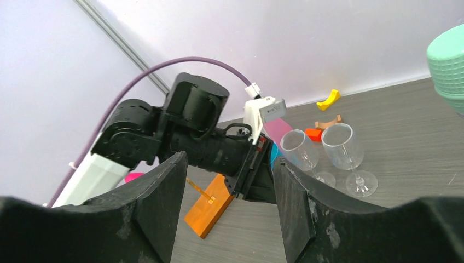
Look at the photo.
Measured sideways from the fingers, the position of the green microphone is 14.9 cm right.
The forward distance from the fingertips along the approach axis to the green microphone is 6.4 cm.
